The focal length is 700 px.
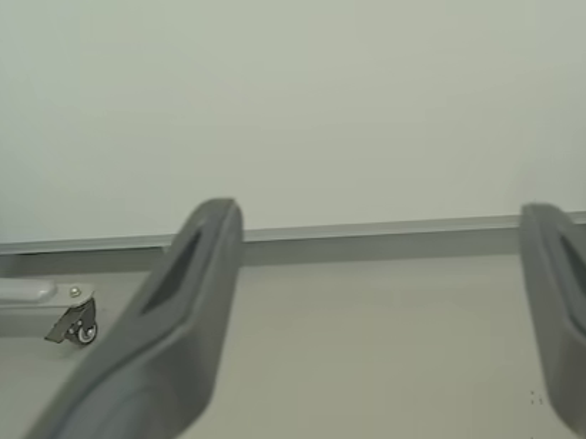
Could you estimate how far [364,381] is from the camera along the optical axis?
85.1 cm

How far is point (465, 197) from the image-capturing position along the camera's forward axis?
0.924m

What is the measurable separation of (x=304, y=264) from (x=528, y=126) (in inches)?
15.63

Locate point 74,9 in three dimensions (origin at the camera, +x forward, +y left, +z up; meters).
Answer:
(0.887, 0.273, 0.265)

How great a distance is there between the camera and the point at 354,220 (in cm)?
98.1

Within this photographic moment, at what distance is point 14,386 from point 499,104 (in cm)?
73.4

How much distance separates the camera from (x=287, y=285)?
1.036 meters

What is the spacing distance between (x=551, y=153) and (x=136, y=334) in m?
0.855

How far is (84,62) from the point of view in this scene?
3.043ft

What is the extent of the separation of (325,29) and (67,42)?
34.1 centimetres

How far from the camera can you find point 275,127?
0.924 m

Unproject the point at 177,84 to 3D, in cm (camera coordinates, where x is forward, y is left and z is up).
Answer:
(91.9, 14.9, 17.6)

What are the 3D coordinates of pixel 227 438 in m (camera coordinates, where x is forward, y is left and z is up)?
(0.826, 0.072, -0.248)

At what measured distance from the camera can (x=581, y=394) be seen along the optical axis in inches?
3.49

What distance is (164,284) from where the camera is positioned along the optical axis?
96mm

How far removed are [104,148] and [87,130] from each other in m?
0.034

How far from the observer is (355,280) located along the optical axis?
101.2 centimetres
